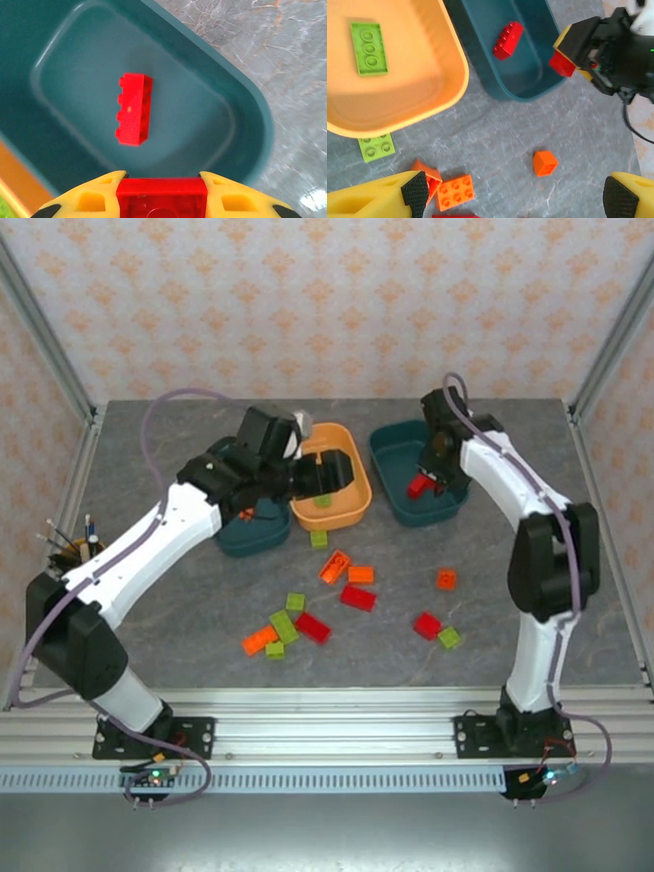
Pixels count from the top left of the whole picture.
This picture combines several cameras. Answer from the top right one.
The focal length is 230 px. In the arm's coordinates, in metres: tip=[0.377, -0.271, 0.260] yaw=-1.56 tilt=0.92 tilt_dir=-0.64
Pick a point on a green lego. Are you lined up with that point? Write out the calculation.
Green lego: at (368, 47)
Spot straight below the gripper: (394, 162)
Error right in the picture ≈ -0.045 m
Error up in the picture ≈ 0.135 m
Picture right, in the arm's axes = (cos(yaw), sin(yaw)) = (cos(-1.56), sin(-1.56)) = (0.011, -1.000)
Picture up, in the arm's axes = (-sin(yaw), cos(yaw)) = (1.000, 0.011)
Move = error right × picture right + error up × picture up = -0.045 × (0.011, -1.000) + 0.135 × (1.000, 0.011) = (0.135, 0.046) m
Target = tip + move = (0.377, -0.271) + (0.135, 0.046) = (0.512, -0.225) m
Length of the move = √(0.135² + 0.046²) = 0.143 m
Lined up (within 0.02 m)? 0.143 ≥ 0.02, so no
